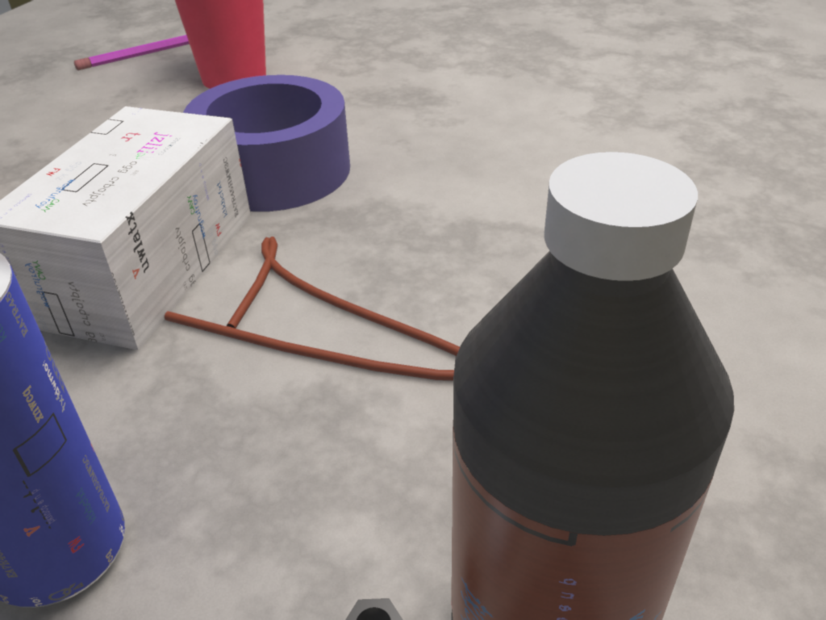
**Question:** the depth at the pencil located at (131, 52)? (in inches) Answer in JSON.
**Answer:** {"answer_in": 27.5}

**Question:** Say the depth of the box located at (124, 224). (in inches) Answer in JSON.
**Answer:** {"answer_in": 14.3}

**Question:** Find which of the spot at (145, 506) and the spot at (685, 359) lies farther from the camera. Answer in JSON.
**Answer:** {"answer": "spot at (145, 506)"}

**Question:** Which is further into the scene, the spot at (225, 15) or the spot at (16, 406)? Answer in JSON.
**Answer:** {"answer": "spot at (225, 15)"}

